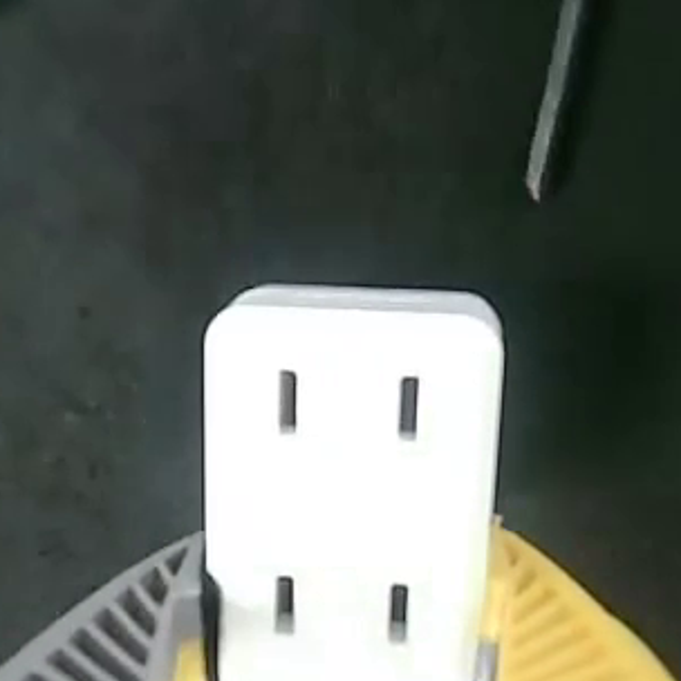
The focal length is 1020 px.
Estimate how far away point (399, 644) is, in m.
0.110
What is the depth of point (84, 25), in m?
0.129
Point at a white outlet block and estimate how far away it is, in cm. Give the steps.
Position in the image: (352, 399)
Edge pixels: (208, 531), (488, 540)
Span in pixels = √((488 − 208)² + (540 − 531)²) = 280 px
Actual span ≈ 3.0 cm
Depth = focal length × actual span ÷ span in pixels = 1020 × 3.0 ÷ 280 = 10.9 cm
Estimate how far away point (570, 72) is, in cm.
12.4
